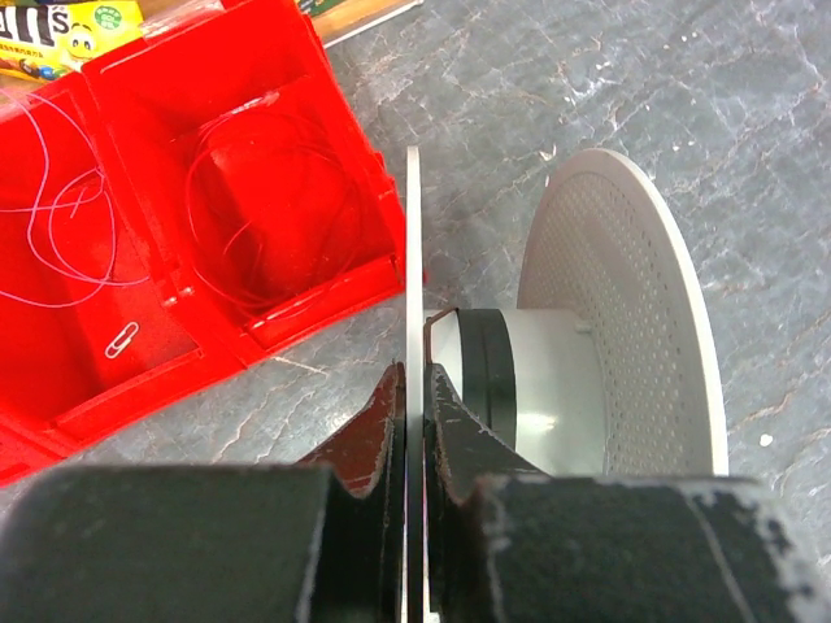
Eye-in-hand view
Could you tell me how far to the left or right the glossy red plastic bin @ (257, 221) is from the fingers?
[A] 10.6 cm to the left
[B] 10.6 cm to the right

[A] 10.6 cm to the left

